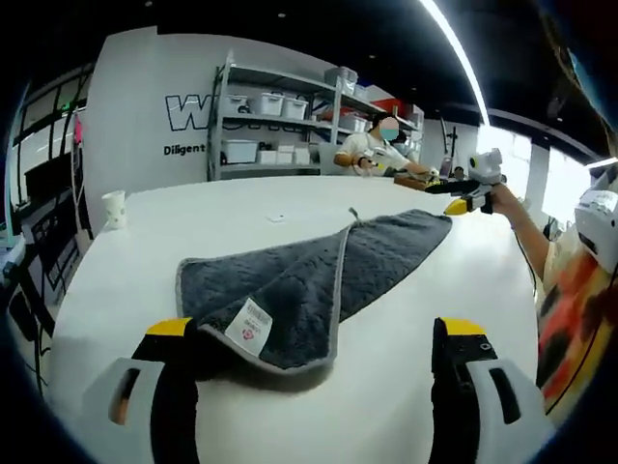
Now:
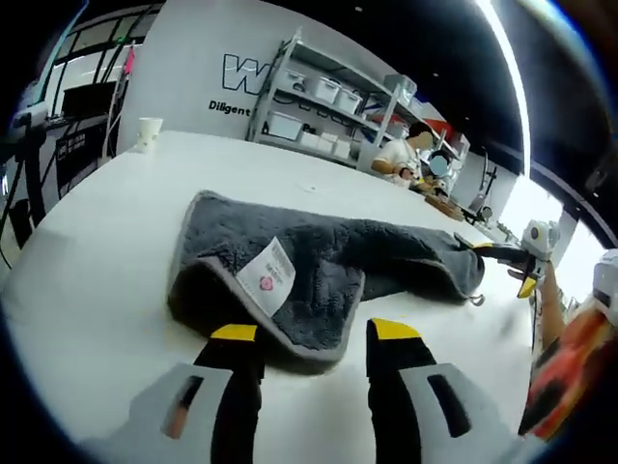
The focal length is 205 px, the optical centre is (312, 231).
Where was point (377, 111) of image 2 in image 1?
[325, 109]
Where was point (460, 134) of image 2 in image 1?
[411, 106]
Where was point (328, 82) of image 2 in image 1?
[271, 96]
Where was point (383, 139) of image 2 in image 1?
[339, 134]
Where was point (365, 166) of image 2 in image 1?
[328, 165]
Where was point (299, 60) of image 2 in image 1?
[237, 82]
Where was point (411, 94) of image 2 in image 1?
[354, 82]
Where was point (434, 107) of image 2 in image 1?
[379, 88]
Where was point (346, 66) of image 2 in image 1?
[284, 75]
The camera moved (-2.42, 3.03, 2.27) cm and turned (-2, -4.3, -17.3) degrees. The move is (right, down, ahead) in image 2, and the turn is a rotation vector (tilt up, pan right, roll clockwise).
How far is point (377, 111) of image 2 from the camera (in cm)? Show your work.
Match in image 1: (325, 109)
Lens distortion: too large to triangulate
Estimated depth: about 282.9 cm
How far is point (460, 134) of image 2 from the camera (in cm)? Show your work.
Match in image 1: (411, 106)
Lens distortion: too large to triangulate
Estimated depth: about 384.7 cm
